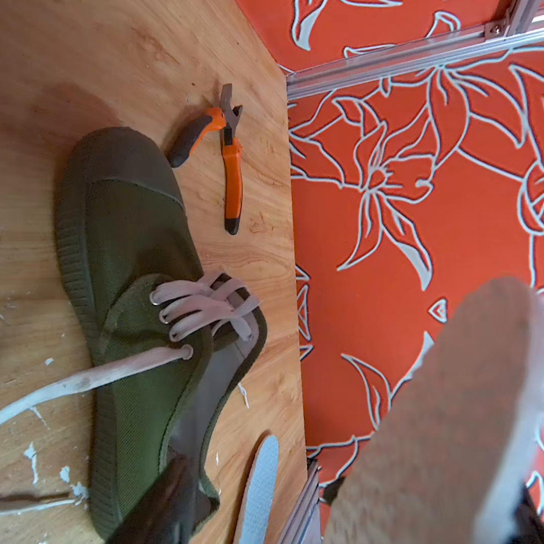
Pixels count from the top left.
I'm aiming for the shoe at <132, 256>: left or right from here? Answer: left
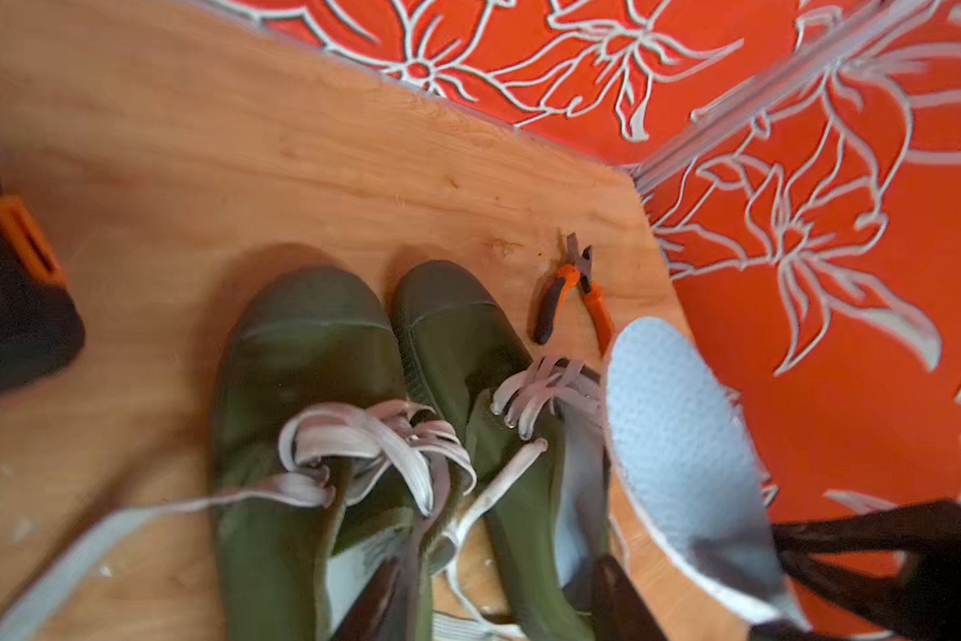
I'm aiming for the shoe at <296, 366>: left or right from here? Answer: left
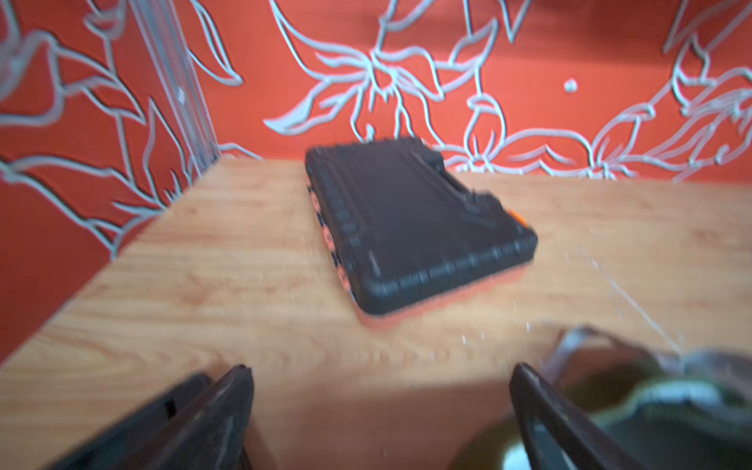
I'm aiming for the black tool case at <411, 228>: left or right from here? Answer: right
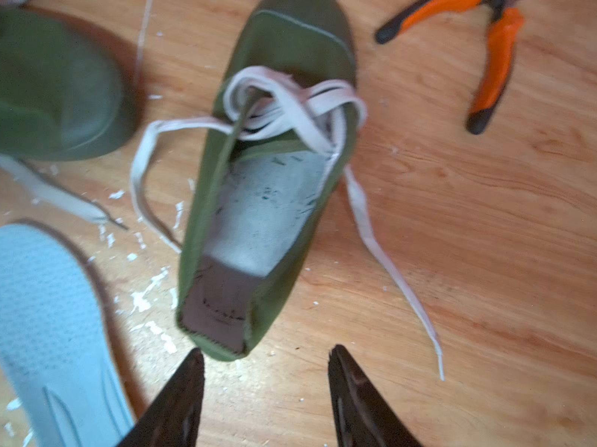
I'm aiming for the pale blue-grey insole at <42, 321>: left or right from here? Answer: left
